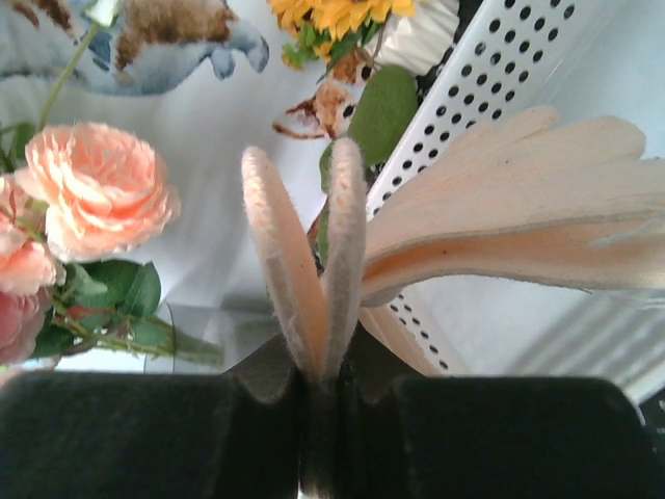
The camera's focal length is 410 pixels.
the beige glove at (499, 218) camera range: 11.7cm
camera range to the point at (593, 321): 25.0cm
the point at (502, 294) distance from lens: 30.1cm
